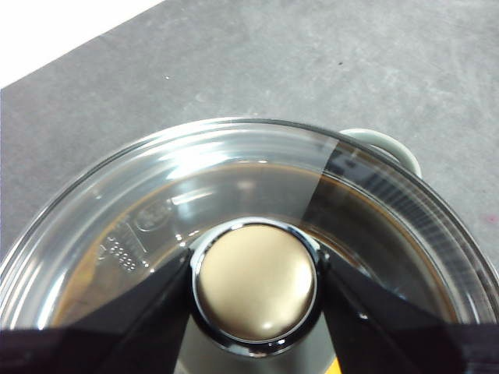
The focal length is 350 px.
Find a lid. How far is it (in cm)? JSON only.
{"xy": [141, 208], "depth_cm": 19.8}
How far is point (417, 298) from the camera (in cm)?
19.3
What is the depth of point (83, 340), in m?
0.06
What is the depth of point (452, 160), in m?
0.39
